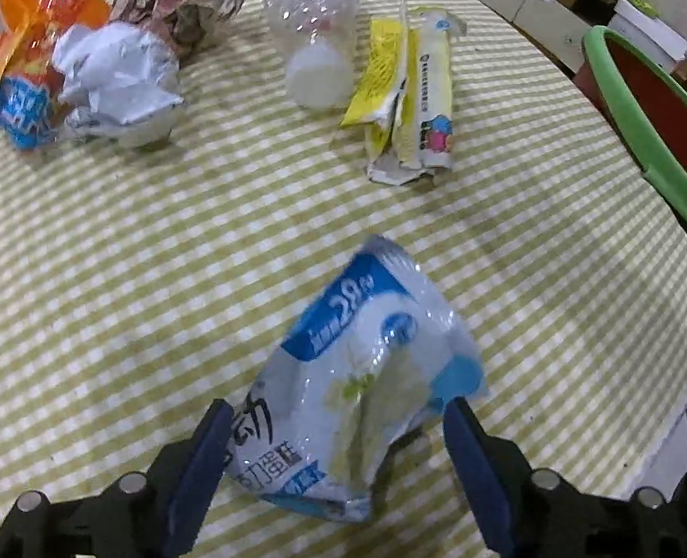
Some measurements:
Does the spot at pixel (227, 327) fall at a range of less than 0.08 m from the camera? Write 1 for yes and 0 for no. 0
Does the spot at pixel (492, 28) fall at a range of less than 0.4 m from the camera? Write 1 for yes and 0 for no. 1
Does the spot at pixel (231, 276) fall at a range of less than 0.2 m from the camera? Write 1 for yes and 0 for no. 1
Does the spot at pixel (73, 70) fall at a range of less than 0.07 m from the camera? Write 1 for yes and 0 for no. 0
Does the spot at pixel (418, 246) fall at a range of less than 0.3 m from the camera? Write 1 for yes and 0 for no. 1
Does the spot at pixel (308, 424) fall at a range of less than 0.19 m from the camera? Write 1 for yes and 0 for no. 1
